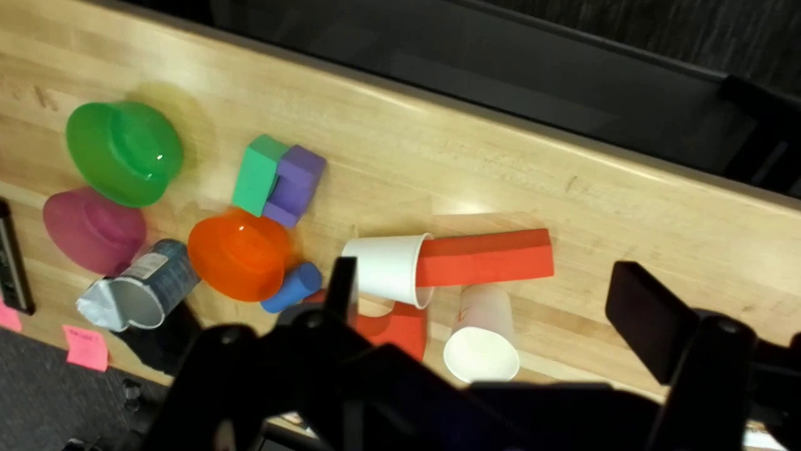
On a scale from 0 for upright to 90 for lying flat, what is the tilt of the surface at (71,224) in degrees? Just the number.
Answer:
21
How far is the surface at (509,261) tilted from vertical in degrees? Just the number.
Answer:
84
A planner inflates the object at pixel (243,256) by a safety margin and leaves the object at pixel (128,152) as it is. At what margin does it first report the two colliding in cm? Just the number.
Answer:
5.1
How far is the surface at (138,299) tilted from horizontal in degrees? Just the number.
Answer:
3
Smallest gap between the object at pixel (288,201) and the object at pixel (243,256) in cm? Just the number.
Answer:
1.7
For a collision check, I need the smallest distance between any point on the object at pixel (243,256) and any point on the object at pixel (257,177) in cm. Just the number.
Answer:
1.2
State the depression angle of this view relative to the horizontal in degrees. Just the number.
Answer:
57
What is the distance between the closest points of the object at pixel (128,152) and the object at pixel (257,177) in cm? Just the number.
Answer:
7.5
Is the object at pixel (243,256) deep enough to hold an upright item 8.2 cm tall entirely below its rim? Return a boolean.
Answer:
False
